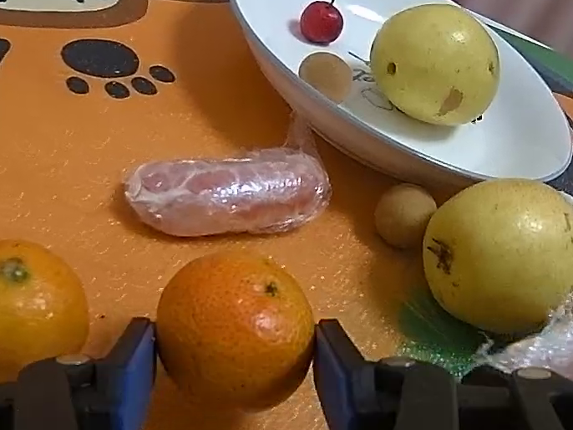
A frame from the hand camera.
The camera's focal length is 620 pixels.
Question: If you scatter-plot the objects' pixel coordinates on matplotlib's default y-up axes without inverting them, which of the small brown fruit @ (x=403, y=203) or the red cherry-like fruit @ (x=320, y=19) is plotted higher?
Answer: the small brown fruit

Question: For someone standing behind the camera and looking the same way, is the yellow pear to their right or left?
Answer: right

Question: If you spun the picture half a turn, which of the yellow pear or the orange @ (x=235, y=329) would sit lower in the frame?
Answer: the yellow pear

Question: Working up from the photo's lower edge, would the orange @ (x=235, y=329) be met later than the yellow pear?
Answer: no

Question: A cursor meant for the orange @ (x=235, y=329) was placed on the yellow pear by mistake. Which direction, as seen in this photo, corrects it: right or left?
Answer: left

